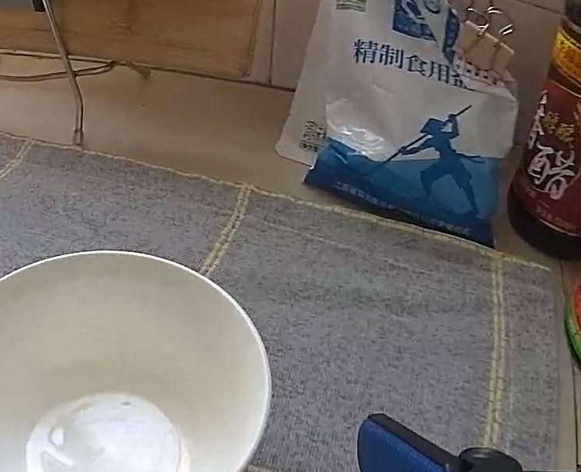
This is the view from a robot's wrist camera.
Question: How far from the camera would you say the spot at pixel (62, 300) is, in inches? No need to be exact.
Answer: Approx. 8 inches

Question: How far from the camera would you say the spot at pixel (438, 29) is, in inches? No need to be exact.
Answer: Approx. 12 inches

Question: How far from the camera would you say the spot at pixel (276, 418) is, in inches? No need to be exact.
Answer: Approx. 9 inches

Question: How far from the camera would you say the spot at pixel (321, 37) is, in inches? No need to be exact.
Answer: Approx. 14 inches

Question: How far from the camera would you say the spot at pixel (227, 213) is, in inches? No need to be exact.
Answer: Approx. 12 inches

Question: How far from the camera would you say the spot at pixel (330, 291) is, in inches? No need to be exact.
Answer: Approx. 11 inches

